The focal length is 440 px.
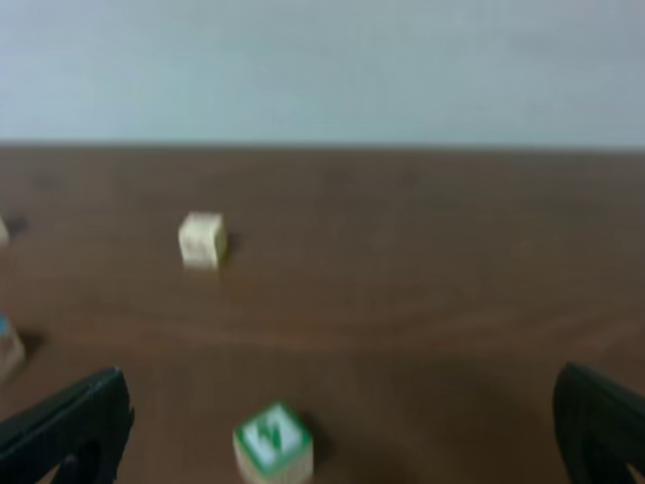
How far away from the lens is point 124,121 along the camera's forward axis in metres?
0.600

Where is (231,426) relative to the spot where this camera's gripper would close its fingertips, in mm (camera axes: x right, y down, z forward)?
(-54, 72, 157)

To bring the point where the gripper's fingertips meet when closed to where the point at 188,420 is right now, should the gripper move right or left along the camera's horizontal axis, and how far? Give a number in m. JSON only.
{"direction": "left", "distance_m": 0.080}

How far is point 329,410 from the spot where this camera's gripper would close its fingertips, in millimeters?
178

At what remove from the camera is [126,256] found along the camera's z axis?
382 mm

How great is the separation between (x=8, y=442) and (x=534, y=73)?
2.015ft

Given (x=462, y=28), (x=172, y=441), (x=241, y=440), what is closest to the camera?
(x=241, y=440)

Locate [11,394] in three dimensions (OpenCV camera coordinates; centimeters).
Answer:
(-18.9, 9.3, 26.9)

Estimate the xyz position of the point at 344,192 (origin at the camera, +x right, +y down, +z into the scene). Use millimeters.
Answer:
(25, -53, 474)

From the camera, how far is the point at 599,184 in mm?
491

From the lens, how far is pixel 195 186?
1.589 ft

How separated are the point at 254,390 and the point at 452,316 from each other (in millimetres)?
152

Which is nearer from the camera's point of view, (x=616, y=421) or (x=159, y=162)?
(x=616, y=421)

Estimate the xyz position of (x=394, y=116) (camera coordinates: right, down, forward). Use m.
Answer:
(0.096, -0.167, 0.576)

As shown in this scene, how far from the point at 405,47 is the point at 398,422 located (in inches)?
17.55

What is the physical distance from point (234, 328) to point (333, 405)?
9.4 cm

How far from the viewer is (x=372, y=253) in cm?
38.6

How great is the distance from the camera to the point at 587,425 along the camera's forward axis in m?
0.079

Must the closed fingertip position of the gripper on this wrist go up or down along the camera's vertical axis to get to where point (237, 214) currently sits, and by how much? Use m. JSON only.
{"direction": "up", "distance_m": 0.062}

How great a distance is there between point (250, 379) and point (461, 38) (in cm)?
46.5

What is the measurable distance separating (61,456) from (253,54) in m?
0.544

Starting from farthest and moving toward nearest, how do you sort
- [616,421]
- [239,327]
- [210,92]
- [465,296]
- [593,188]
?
[210,92] → [593,188] → [465,296] → [239,327] → [616,421]

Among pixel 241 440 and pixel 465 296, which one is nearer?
pixel 241 440

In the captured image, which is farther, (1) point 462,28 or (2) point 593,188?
(1) point 462,28

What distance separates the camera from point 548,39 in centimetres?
51.4

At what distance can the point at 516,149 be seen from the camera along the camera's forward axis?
566 millimetres

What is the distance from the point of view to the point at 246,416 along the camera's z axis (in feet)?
0.843
